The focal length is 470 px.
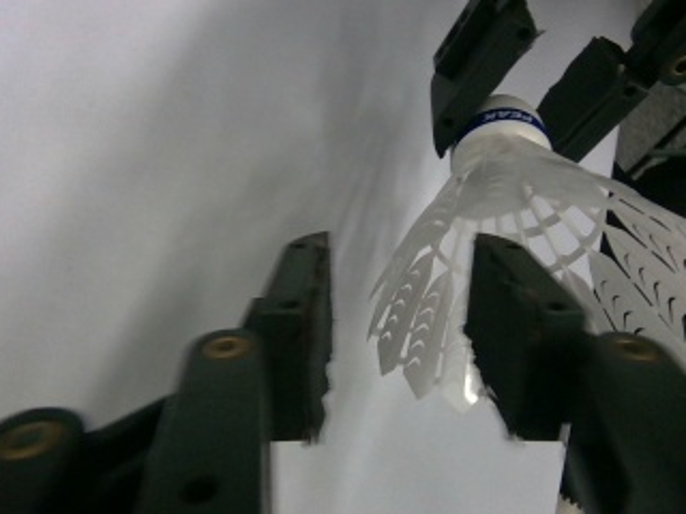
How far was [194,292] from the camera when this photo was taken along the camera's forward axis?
0.161 meters

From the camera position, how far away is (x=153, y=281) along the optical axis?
15.8cm

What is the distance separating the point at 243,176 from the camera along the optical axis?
174mm

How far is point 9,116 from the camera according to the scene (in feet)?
0.509

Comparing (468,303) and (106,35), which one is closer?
(468,303)

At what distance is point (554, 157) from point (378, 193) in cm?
9.2

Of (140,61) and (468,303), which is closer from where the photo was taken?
(468,303)

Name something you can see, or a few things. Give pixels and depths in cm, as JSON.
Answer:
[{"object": "shuttlecock", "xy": [534, 215], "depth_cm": 10.5}]

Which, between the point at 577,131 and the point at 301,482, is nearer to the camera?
the point at 577,131

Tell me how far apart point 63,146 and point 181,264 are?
0.181ft

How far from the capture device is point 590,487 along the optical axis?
0.060 metres

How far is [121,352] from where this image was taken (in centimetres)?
15.0

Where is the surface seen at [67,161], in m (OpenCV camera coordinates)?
(-0.092, -0.032, 0.157)

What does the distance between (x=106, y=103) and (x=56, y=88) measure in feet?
0.052

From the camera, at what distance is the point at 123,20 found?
173 millimetres

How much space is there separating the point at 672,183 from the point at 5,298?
0.291 m

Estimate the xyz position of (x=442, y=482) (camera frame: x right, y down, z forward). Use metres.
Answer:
(0.037, 0.085, 0.172)

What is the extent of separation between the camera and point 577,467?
0.065 meters
